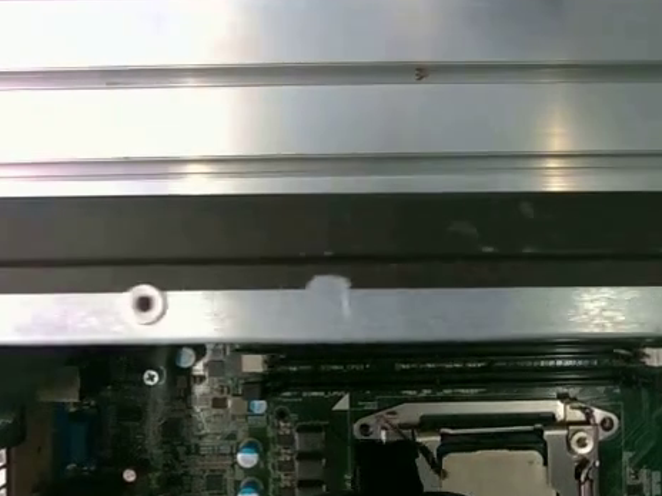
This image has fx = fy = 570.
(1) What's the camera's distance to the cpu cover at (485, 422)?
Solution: Approximately 8.5 in
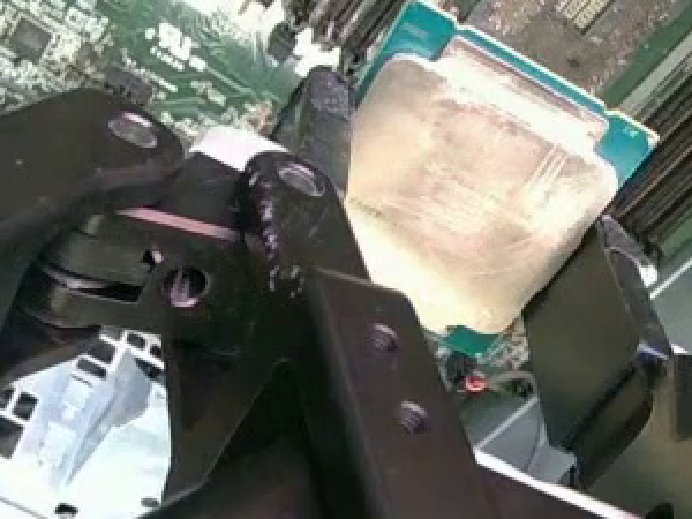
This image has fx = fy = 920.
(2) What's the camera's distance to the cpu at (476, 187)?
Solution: Approximately 5.6 in
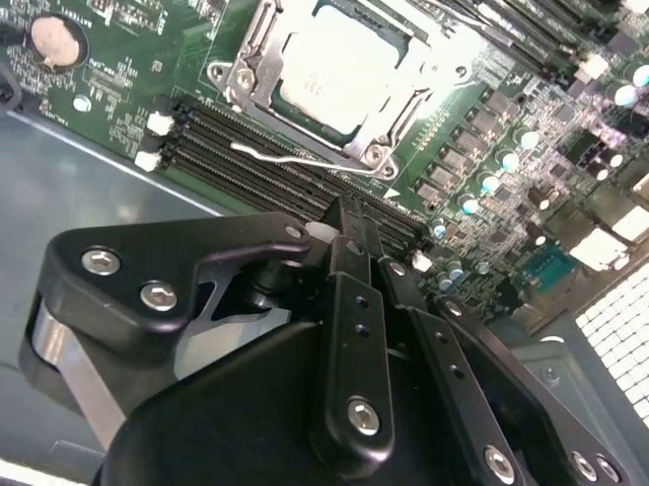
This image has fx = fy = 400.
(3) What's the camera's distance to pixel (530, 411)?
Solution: Approximately 3.5 in
